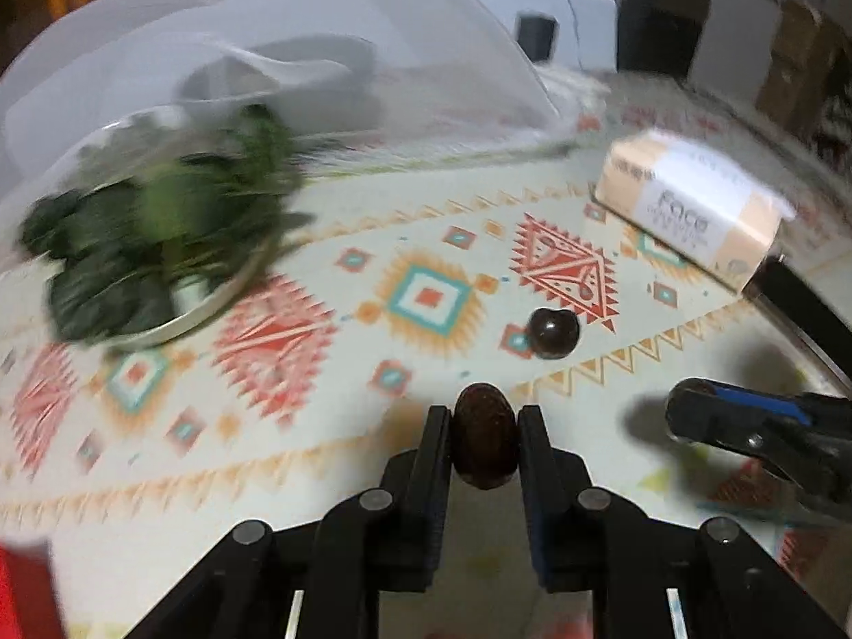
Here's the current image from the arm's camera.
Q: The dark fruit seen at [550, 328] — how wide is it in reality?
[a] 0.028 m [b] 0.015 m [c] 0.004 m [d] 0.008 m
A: a
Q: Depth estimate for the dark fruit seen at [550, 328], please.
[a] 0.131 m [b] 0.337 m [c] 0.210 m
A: c
